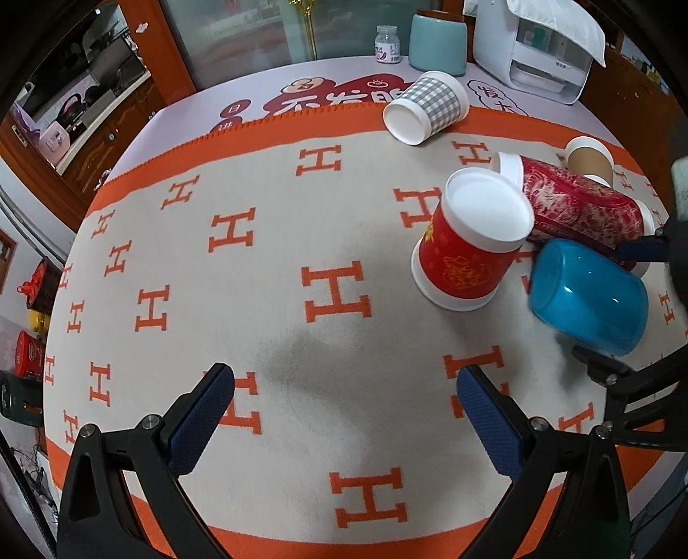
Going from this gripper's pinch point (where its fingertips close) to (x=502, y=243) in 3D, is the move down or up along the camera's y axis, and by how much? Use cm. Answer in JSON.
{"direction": "up", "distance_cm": 5.9}

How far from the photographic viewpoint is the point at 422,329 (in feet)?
0.57

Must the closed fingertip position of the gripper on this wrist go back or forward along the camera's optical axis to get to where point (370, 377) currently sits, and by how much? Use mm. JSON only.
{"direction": "forward", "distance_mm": 35}

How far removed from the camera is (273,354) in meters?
0.18

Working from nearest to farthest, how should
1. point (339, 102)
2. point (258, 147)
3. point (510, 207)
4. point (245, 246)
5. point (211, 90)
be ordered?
point (510, 207) → point (245, 246) → point (258, 147) → point (339, 102) → point (211, 90)

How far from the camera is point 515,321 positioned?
0.552 feet

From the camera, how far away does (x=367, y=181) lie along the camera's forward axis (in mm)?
232

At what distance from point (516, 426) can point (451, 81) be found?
1.033 ft

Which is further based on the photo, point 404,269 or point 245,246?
point 245,246

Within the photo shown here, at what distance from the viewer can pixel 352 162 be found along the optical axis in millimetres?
245

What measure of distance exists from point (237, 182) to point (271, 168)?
40 mm

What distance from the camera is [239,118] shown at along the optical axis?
1.059ft

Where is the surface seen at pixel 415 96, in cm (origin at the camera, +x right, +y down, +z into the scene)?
(7.3, -19.6, 20.5)

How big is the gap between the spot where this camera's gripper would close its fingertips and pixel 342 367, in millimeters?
42

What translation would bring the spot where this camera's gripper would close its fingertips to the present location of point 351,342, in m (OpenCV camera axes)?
(0.007, 0.000, 0.045)

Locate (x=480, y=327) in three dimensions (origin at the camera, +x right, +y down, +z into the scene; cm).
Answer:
(9.9, 2.6, 17.0)

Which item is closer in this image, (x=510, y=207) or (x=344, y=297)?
(x=510, y=207)

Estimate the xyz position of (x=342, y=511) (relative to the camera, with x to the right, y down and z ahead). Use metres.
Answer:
(0.000, 0.145, 0.129)

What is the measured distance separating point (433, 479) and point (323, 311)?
5.54 inches

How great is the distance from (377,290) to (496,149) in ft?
0.78

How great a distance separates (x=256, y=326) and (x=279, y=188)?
13.6 cm

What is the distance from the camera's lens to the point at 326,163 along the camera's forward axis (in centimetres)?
24.7

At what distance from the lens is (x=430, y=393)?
0.515 ft

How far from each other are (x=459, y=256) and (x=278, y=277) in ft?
0.43

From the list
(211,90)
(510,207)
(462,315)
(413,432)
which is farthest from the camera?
(211,90)

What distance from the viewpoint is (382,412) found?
15.6cm

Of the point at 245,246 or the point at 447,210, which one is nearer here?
the point at 447,210
